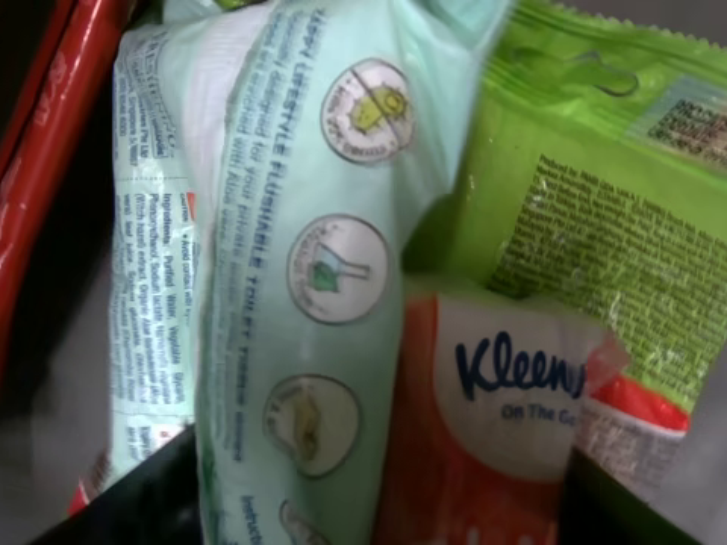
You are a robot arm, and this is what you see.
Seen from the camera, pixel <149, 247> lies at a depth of 9 centimeters.
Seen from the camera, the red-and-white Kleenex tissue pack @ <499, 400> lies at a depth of 7 centimeters.
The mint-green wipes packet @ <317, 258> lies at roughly 7 centimeters from the camera.
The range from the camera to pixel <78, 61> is 9 centimeters.
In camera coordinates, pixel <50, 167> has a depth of 10 centimeters.
